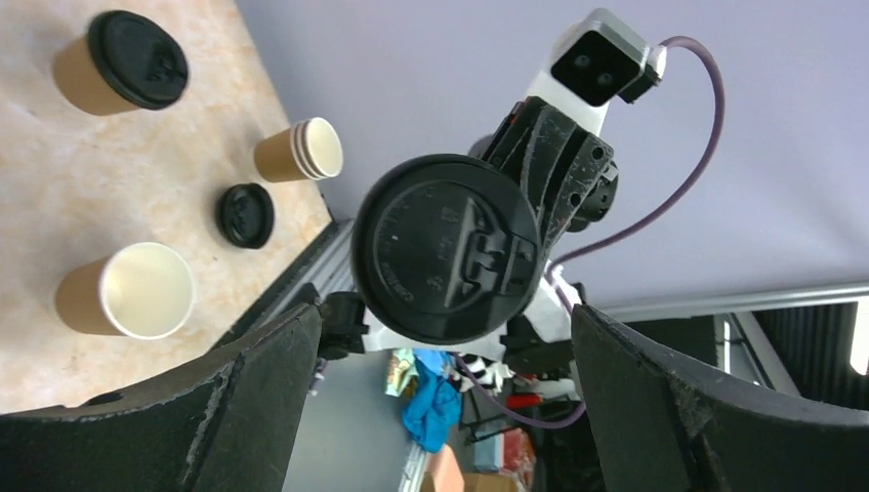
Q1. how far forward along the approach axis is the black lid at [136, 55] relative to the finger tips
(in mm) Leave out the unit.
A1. 316

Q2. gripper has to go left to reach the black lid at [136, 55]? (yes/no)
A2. Yes

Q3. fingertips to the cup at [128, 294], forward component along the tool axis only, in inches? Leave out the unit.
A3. 6.7

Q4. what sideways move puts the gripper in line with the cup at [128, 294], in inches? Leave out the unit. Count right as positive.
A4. -12.6

